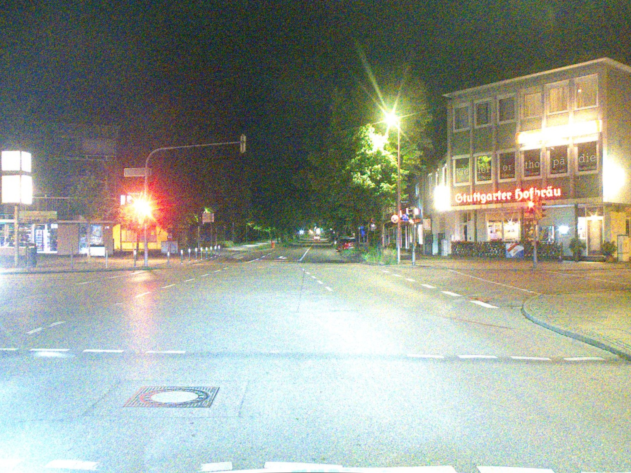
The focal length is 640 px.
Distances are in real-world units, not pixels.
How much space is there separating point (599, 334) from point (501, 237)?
1252 inches

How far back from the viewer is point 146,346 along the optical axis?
8.87 meters

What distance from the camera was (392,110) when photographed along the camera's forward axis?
40.4 m

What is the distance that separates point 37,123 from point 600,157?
138ft

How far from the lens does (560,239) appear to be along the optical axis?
37816mm

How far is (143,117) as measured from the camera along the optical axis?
59692mm

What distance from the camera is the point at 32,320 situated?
455 inches

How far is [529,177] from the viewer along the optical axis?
3686 centimetres

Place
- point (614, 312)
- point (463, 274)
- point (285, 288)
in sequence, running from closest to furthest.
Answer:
point (614, 312)
point (285, 288)
point (463, 274)

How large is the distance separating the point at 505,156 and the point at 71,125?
3363 cm

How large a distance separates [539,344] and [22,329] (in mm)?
8047

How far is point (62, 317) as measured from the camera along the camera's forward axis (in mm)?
11879

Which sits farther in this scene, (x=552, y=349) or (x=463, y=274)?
(x=463, y=274)

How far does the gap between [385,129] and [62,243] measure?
1097 inches

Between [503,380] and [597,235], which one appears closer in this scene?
[503,380]

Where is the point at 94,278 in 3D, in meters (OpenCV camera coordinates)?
(-8.29, 1.51, 23.77)

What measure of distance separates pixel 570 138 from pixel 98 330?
30813 millimetres

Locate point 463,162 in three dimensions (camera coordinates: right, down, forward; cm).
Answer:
(956, -460, 4138)

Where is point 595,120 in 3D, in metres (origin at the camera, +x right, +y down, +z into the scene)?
(14.67, -5.78, 33.54)

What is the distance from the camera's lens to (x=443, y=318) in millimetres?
12209

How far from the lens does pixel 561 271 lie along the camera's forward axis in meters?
27.8

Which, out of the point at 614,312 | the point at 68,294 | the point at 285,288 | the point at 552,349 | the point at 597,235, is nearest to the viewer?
the point at 552,349

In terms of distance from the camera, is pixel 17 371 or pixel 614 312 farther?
pixel 614 312
